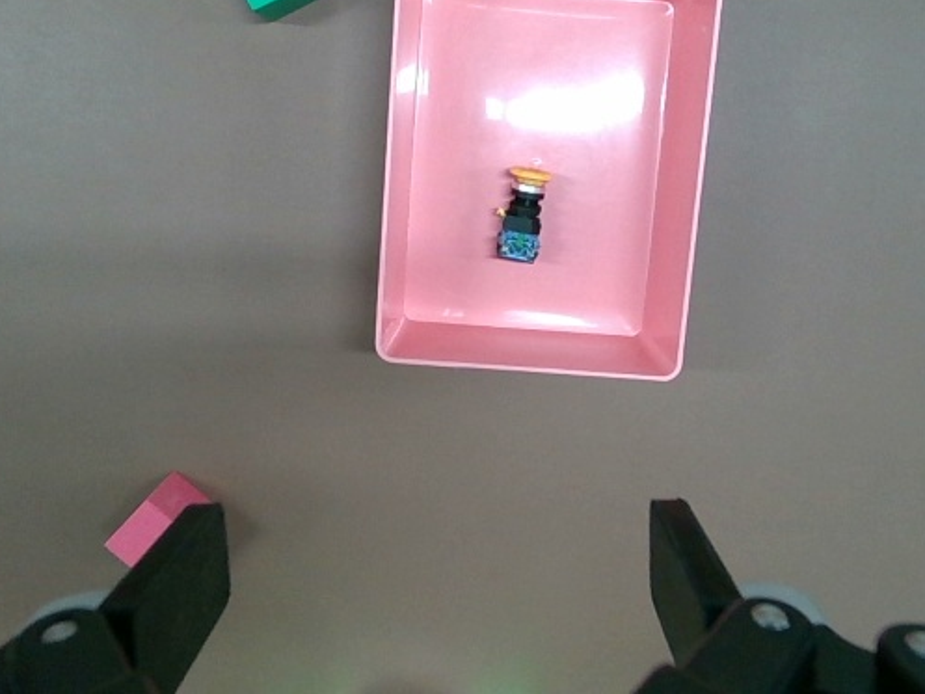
how far should the hand go to the side and up or down to be in front of the bin seen at (391,172)
(in millimeters)
60 to the left; 74 up

How far in front of the tool tip does the bin seen at (391,172) sit along the gripper's axis, ignoring sideways offset (millimeters)?
415

